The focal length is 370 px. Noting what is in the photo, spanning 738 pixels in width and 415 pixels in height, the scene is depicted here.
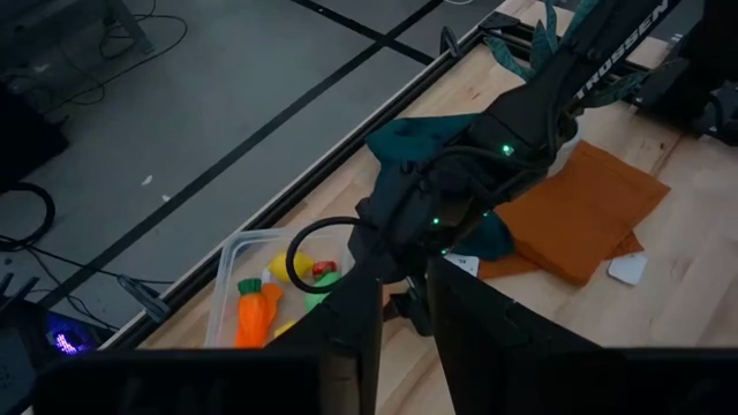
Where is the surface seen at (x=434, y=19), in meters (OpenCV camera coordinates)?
(0.397, -1.221, 2.358)

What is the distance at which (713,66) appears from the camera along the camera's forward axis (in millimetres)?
510

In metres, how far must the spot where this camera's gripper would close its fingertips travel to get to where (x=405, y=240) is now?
0.221

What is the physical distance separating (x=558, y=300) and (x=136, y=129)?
2.302m

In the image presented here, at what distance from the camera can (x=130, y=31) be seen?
7.983 feet

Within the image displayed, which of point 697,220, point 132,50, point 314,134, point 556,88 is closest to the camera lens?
point 556,88

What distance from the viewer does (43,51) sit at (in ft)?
8.020

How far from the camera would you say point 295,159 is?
72.07 inches

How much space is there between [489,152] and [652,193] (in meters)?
0.374

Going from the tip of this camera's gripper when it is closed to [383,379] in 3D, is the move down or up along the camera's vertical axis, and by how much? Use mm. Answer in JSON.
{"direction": "down", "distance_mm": 187}

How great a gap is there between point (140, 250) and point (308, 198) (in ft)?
4.572

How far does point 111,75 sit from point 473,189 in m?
2.824

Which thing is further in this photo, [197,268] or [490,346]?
[197,268]

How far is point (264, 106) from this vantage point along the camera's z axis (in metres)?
2.071

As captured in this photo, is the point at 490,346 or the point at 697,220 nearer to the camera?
the point at 490,346

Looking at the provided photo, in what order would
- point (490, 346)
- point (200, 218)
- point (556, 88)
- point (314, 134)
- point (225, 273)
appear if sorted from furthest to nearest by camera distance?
point (314, 134) > point (200, 218) > point (225, 273) > point (556, 88) > point (490, 346)

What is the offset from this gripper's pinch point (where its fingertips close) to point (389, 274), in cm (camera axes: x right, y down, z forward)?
(0.7, 4.2, 24.7)

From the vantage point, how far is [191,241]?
163.5cm

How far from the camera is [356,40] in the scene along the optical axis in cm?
231.2

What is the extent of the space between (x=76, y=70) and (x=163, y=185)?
132.6 cm

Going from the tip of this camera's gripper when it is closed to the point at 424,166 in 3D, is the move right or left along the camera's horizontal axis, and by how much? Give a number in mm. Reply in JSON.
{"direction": "right", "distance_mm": 34}

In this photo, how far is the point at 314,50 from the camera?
2.306 meters

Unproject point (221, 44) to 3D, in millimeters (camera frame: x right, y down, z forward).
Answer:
(-986, -1099, 2442)

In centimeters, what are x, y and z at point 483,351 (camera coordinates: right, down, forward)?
(2.0, 2.5, 6.7)

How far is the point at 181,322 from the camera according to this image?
52.2cm

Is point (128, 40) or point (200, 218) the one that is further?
point (128, 40)

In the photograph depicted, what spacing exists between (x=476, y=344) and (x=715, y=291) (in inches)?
22.72
